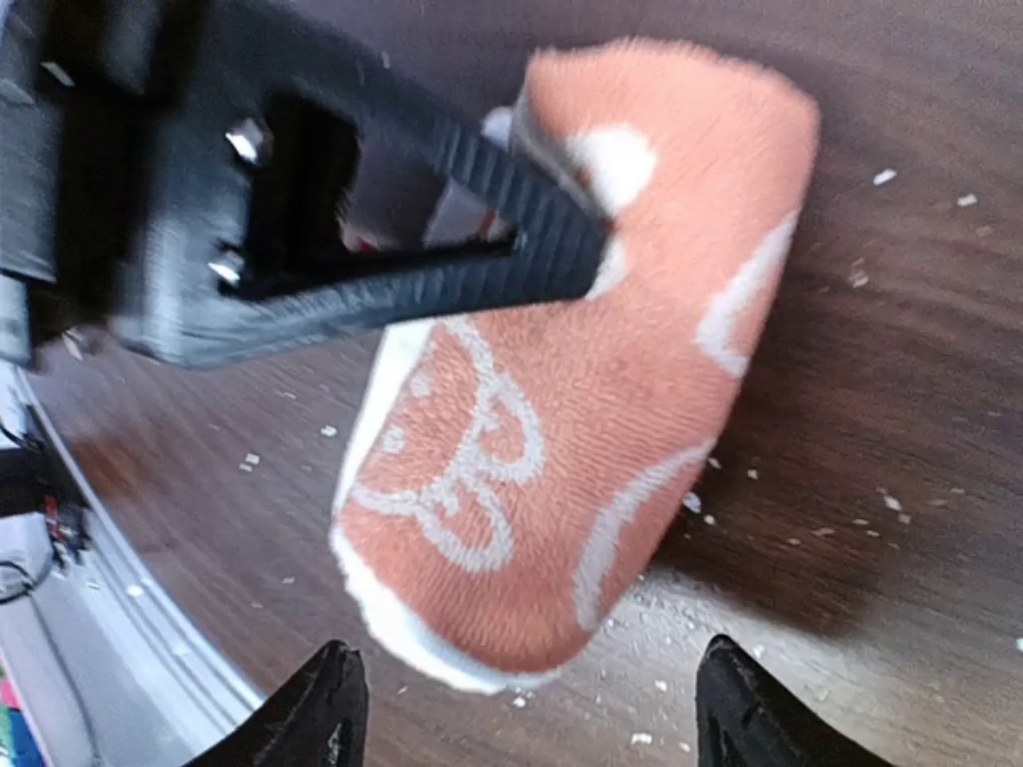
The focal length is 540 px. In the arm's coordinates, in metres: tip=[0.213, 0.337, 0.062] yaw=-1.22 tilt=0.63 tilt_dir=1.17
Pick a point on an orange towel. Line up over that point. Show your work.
Orange towel: pixel (537, 451)
Spot straight below the gripper: (541, 658)
Gap right in the picture ≈ -0.001 m
Gap up in the picture ≈ 0.042 m
Picture right, in the arm's axes = (cos(yaw), sin(yaw)) = (cos(-1.22), sin(-1.22)) = (0.344, -0.939)
Picture up, in the arm's axes = (-sin(yaw), cos(yaw)) = (0.939, 0.344)
Move = gap right × picture right + gap up × picture up = -0.001 × (0.344, -0.939) + 0.042 × (0.939, 0.344) = (0.039, 0.015) m
New position = tip + move = (0.213, 0.337) + (0.039, 0.015) = (0.252, 0.352) m
Distance to move = √(0.039² + 0.015²) = 0.042 m
Already lined up (within 0.02 m)? 0.042 ≥ 0.02, so no
